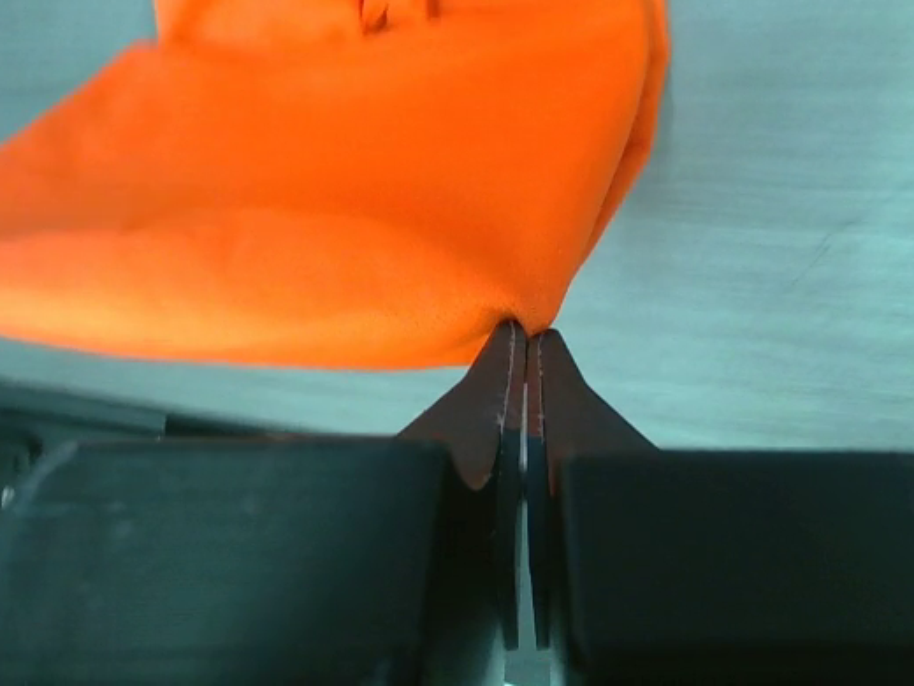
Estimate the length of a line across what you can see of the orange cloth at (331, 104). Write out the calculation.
True span: about 24.2 cm
Edges: (58, 104), (656, 104)
Span in the image = 656 - 58 = 598 px
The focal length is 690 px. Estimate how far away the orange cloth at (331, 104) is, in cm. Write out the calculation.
Distance = focal length * true span / span in the image = 690 * 24.2 / 598 = 27.9 cm
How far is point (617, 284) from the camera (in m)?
0.287
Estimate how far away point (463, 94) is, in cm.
25.1
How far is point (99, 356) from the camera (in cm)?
37.3
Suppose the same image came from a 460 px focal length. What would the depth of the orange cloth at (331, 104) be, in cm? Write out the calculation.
Distance = focal length * true span / span in the image = 460 * 24.2 / 598 = 18.6 cm
